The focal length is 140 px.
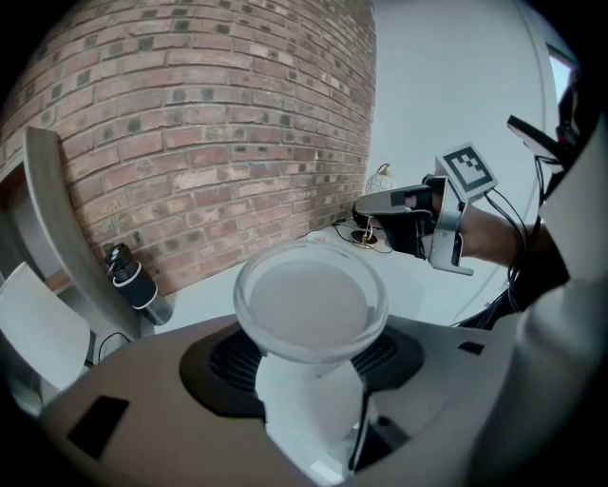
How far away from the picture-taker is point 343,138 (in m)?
0.64

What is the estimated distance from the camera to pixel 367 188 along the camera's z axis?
561 mm

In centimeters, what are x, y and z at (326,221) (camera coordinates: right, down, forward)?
(13.3, -11.3, 84.5)

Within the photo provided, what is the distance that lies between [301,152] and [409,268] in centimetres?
70.2

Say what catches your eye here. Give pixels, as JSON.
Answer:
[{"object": "cup", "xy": [311, 304]}]

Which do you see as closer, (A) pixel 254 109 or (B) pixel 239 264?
(A) pixel 254 109

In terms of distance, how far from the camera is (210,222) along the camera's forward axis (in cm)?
40.7

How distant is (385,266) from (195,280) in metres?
0.77

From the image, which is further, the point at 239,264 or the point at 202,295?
the point at 239,264

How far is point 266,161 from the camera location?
44.8 centimetres

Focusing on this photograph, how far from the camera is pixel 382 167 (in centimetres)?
54.7

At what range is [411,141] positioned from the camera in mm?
653

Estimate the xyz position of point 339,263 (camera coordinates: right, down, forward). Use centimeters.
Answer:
(2.2, 1.5, 8.8)

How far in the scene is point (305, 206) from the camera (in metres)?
0.68

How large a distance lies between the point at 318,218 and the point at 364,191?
0.50 meters

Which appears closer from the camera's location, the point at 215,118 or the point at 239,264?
the point at 215,118

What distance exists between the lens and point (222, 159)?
1.157 ft

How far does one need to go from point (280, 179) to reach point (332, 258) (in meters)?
0.51
